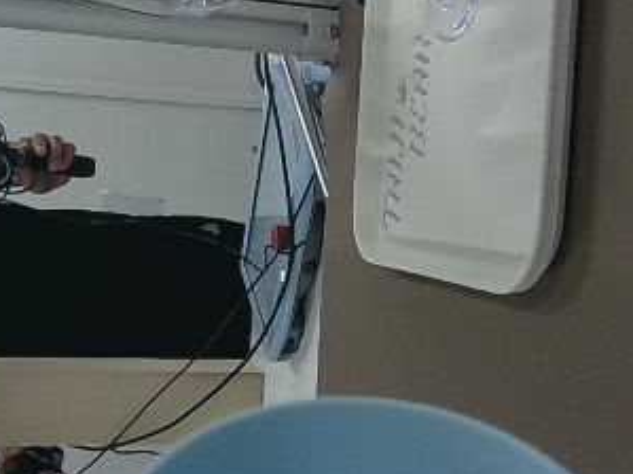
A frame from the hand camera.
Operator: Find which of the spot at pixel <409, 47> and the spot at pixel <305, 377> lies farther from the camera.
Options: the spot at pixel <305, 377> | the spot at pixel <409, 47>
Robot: the spot at pixel <305, 377>
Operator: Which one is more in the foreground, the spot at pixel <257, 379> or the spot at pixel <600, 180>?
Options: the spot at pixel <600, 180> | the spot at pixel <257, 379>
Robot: the spot at pixel <600, 180>
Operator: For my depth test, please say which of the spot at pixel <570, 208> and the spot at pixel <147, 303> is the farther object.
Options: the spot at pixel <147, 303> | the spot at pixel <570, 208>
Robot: the spot at pixel <147, 303>
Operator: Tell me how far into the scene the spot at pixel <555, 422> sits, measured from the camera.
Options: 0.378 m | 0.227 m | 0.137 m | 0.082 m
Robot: 0.378 m
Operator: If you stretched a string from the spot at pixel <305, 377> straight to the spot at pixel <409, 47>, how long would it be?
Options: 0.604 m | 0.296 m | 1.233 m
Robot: 0.604 m
